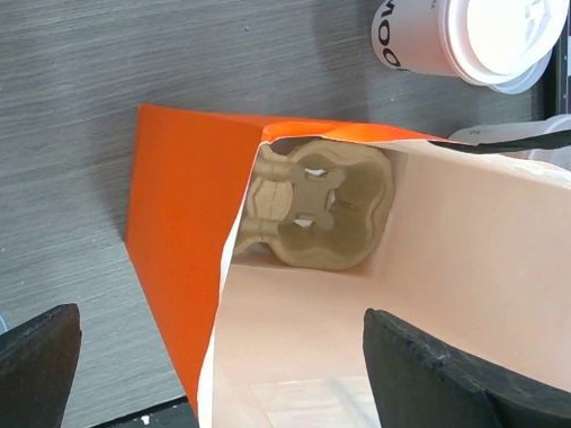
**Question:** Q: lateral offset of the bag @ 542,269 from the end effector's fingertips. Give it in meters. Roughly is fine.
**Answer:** right: 0.17 m

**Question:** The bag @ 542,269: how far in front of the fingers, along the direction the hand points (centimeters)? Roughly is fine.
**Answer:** 8 cm

